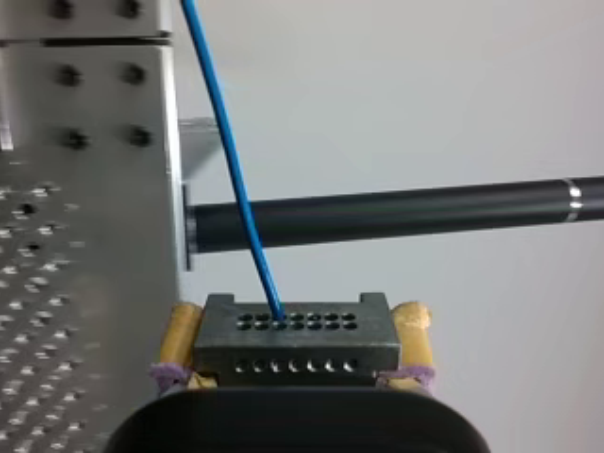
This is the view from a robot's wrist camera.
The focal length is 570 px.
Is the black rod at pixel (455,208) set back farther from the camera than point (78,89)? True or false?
True
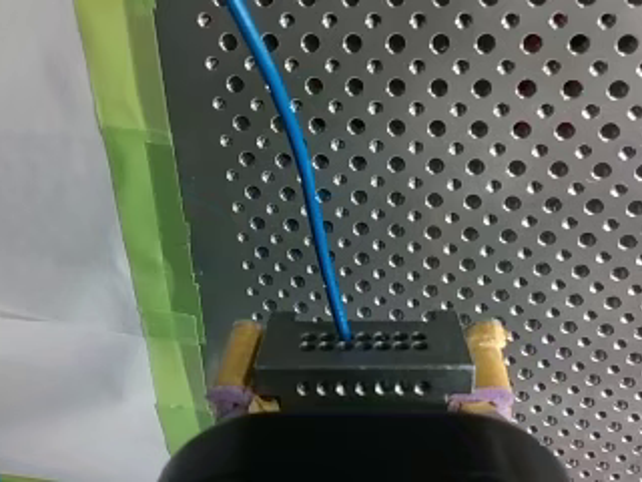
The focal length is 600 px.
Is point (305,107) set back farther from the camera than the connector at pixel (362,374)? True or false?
True
